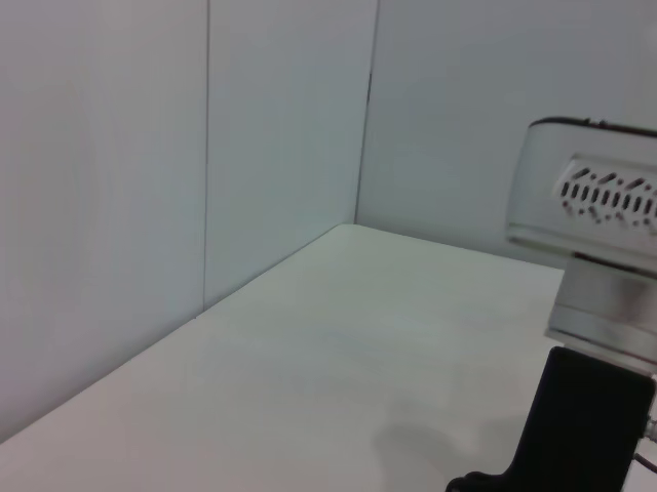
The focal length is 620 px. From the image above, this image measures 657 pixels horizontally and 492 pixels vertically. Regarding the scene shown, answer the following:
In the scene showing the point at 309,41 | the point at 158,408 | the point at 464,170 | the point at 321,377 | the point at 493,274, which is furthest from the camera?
the point at 464,170

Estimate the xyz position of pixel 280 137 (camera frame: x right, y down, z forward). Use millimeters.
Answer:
(-47, -128, 714)

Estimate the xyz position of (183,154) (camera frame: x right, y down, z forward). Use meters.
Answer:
(-0.123, -0.085, 0.557)

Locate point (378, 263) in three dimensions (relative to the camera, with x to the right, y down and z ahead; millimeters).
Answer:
(75, 20, 830)

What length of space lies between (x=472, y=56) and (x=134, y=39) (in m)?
0.538

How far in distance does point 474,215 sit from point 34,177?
0.663 metres

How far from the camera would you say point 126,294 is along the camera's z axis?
1.768 ft

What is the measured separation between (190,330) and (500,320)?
13.40 inches

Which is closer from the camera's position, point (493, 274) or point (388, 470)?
point (388, 470)

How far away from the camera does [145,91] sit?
49.2 centimetres

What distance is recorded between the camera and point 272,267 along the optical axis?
0.782m

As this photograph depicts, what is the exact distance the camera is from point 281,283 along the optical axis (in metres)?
0.739

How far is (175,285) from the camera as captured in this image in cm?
60.0

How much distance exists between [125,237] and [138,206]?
1.08 inches

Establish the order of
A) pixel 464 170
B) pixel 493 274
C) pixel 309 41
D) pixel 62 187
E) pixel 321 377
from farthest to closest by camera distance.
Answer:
pixel 464 170 > pixel 493 274 > pixel 309 41 > pixel 321 377 > pixel 62 187

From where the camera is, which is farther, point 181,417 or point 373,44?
point 373,44

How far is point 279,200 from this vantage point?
753 mm

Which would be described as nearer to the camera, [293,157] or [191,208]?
[191,208]

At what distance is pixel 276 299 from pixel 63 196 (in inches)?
11.74

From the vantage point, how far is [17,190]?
41.0cm

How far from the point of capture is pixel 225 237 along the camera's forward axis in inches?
25.95

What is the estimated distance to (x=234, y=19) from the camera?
22.65 inches

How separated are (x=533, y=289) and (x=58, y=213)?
1.895ft
